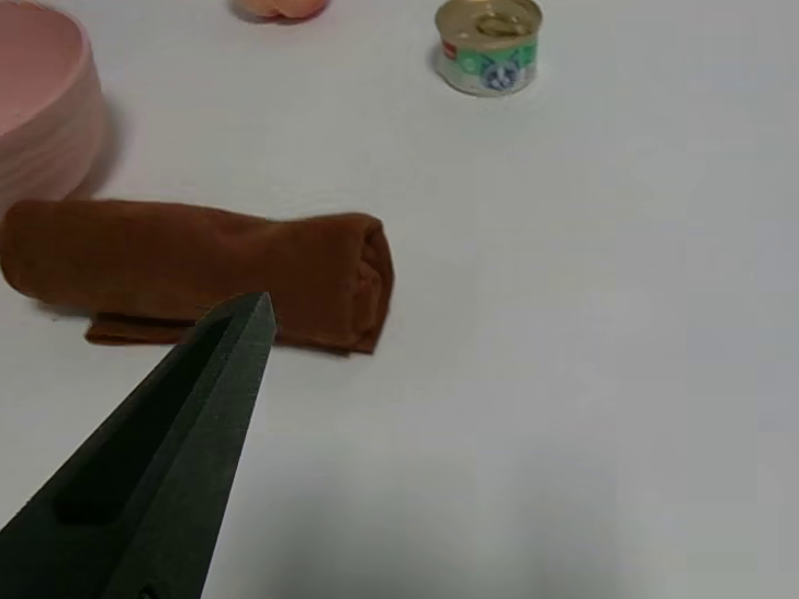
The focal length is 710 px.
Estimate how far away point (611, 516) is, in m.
0.284
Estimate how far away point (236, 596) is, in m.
0.269
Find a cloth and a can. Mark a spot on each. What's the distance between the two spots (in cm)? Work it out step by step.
Cloth: pixel (142, 262), depth ~ 30.9 cm
Can: pixel (488, 19), depth ~ 45.2 cm
Difference in the image plane ~ 22.9 cm
Depth difference = 45.2 - 30.9 = 14.3 cm
Total distance = sqrt(difference in the image plane**2 + depth difference**2) = sqrt(22.9**2 + 14.3**2) = 27.0 cm
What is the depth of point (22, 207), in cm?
32.2
